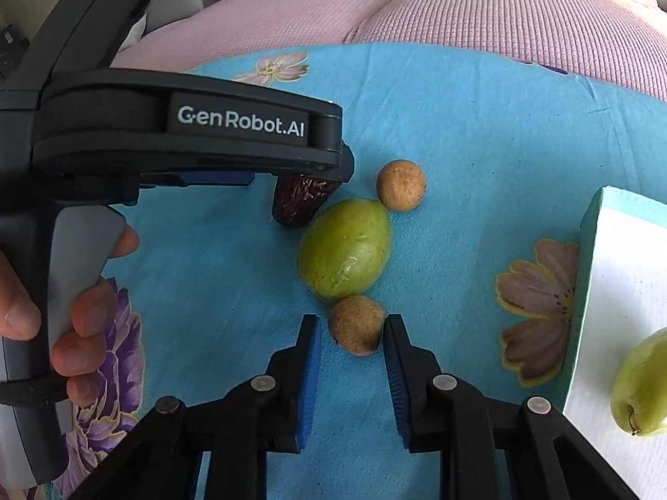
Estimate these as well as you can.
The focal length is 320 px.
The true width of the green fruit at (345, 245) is 3.9 centimeters.
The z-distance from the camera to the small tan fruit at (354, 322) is 11.7 centimeters.
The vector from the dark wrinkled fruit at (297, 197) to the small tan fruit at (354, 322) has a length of 7.5 centimeters.
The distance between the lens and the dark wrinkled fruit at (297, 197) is 16.0 centimeters.
